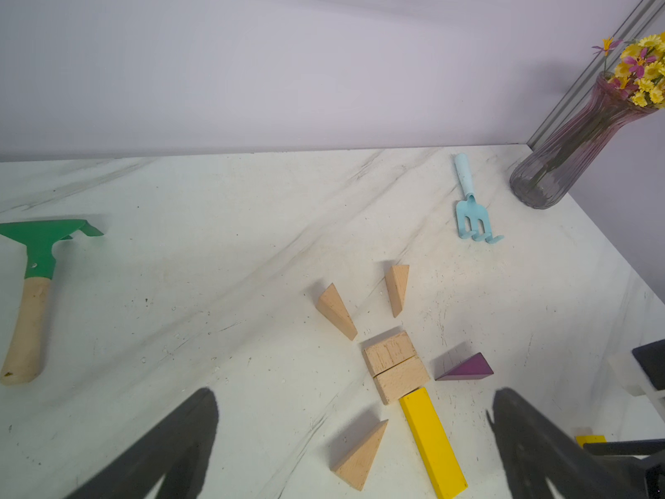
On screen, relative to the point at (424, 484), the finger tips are higher.
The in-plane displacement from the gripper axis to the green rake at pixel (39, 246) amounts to 0.32 m to the left and 0.04 m down.
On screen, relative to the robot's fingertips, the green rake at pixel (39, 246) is higher.
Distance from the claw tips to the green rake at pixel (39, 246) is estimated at 0.37 m.
